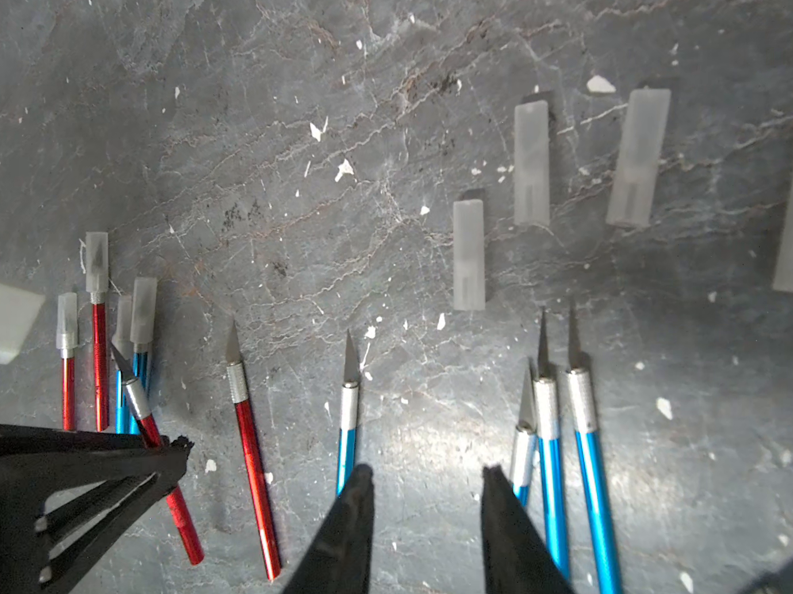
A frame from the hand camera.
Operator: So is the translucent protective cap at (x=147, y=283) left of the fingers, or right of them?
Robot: I'm going with left.
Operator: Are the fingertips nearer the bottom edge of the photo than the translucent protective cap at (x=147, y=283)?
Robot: Yes.
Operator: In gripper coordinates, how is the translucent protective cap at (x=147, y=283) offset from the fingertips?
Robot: Move the gripper 185 millimetres to the left, 34 millimetres down and 154 millimetres forward.
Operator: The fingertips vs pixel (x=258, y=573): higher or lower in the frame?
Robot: In the frame, the fingertips appear higher than pixel (x=258, y=573).
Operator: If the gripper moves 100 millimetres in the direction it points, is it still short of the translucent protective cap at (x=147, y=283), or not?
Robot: Yes.
